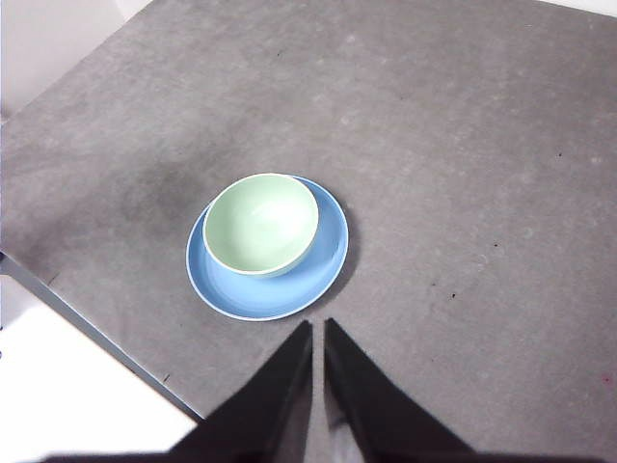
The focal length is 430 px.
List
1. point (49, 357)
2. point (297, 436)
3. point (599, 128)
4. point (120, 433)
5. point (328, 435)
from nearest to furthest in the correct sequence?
point (297, 436) → point (328, 435) → point (120, 433) → point (49, 357) → point (599, 128)

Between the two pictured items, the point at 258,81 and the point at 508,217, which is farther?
the point at 258,81

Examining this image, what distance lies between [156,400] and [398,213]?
1.144ft

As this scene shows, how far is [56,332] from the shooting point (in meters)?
0.529

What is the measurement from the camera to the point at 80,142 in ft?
2.231

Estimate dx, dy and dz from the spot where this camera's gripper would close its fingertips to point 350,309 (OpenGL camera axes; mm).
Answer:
(37, -59, -363)

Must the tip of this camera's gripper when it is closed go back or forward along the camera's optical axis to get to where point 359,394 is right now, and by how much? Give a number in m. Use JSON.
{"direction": "back", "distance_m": 0.042}

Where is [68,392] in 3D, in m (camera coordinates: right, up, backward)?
(-0.278, -0.182, -0.490)

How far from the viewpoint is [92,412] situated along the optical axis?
18.71 inches

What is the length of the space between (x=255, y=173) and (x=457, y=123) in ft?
0.929

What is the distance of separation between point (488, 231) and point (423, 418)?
47.3cm

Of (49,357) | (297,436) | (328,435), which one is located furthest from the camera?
(49,357)

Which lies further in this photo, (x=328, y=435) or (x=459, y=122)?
(x=459, y=122)

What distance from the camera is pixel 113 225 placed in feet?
1.949

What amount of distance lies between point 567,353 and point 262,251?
0.342 meters

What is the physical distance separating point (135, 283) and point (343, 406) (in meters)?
0.517

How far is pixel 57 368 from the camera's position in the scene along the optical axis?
0.506m

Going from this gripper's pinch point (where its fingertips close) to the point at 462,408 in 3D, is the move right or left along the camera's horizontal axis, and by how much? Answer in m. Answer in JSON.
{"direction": "right", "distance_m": 0.141}

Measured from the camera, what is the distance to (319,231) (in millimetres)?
533

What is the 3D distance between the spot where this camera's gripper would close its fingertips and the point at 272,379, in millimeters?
37

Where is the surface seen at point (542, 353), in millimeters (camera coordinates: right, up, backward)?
(226, -124, -438)

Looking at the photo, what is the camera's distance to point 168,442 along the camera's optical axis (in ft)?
1.475

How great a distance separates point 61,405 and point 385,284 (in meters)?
0.385

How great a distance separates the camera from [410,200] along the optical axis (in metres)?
0.544

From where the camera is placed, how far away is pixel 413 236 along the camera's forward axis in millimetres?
520

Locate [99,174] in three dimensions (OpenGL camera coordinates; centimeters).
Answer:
(-31.8, 8.3, -64.2)

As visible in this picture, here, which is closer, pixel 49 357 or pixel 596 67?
pixel 49 357
